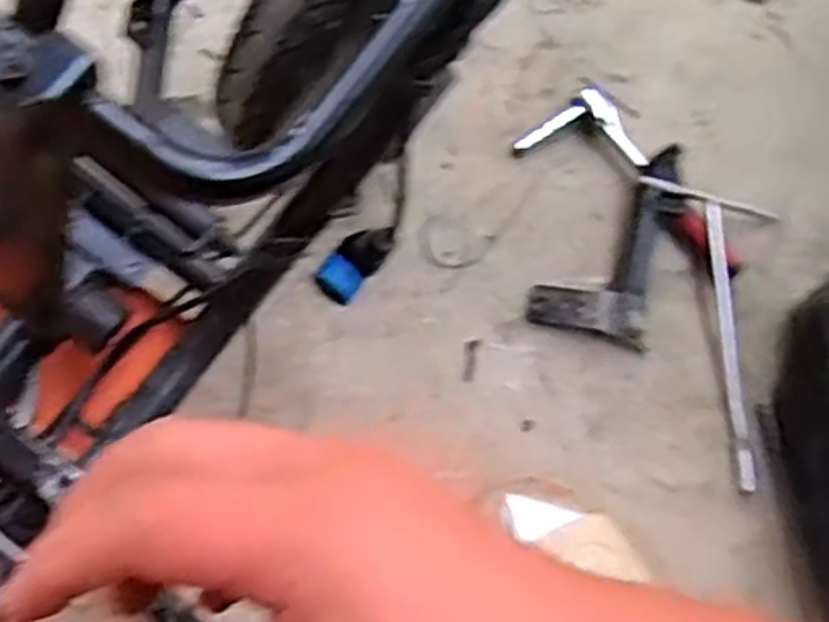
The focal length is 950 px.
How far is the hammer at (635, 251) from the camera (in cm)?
93.0
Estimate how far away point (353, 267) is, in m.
0.579
